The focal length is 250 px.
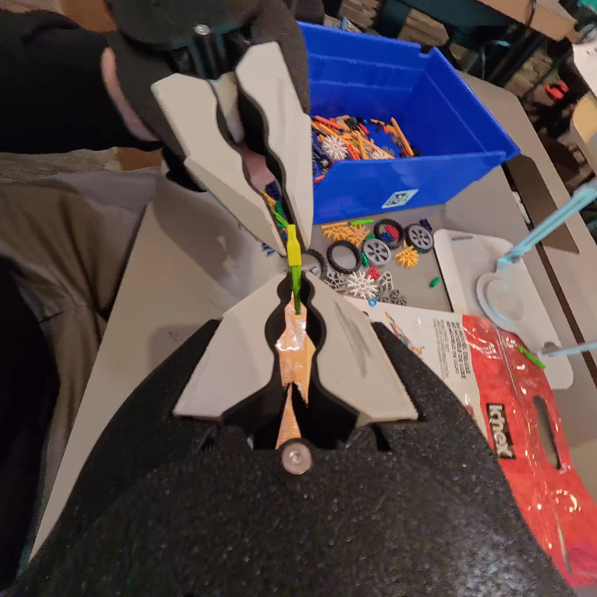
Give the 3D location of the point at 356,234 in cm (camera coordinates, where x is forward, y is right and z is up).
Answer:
(31.8, 7.4, 8.1)

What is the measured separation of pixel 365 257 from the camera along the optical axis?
308 millimetres

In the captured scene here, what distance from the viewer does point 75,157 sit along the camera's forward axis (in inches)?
39.79

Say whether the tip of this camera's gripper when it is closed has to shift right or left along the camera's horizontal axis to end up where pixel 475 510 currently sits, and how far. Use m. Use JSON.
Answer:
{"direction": "right", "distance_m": 0.031}

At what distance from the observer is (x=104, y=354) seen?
0.660 ft

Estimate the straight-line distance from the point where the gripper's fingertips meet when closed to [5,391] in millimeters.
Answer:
258

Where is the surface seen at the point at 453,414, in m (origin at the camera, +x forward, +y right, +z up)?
(0.064, 0.040, -0.030)

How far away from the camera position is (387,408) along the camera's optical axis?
0.215ft

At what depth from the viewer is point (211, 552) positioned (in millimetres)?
40

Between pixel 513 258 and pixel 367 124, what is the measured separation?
31.3 centimetres

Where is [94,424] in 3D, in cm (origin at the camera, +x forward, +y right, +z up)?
(18.3, -14.9, -9.2)

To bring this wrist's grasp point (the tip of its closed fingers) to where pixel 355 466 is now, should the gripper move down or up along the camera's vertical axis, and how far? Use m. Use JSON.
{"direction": "down", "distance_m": 0.049}

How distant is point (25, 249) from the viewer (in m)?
0.291

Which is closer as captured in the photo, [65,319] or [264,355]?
[264,355]

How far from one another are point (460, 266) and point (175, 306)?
364mm

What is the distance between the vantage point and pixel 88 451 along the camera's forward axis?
0.176m

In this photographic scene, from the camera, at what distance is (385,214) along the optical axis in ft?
1.165

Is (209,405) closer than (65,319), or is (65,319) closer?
(209,405)

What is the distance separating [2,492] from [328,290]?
0.318 m

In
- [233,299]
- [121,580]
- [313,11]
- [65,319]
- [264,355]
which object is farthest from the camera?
[313,11]

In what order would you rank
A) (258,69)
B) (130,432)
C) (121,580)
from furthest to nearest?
(258,69) > (130,432) > (121,580)

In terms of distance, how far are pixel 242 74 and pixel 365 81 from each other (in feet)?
1.145

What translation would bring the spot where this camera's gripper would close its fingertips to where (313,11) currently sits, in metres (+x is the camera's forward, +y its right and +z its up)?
(0.242, 0.023, 0.437)

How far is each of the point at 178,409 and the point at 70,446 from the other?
185 mm

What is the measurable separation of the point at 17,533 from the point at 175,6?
391 millimetres

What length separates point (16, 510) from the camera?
21.2cm
